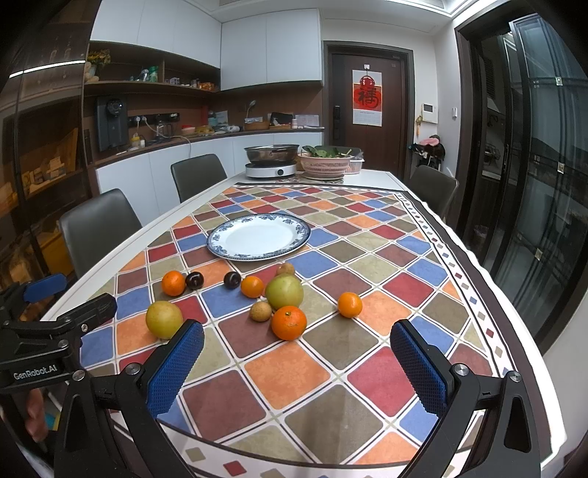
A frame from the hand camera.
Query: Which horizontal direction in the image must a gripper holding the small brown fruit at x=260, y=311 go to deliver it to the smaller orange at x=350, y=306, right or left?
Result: right
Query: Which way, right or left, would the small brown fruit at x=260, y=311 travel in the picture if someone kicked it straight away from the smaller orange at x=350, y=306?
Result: left
